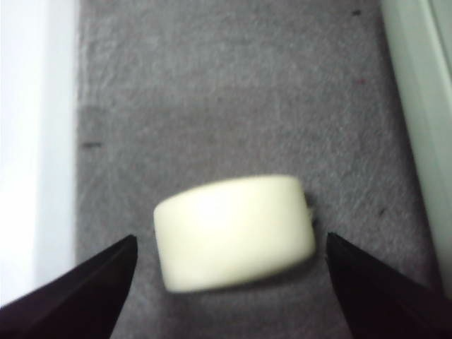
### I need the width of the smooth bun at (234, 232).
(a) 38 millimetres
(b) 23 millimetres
a

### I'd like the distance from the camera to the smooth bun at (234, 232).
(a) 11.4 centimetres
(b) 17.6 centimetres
a

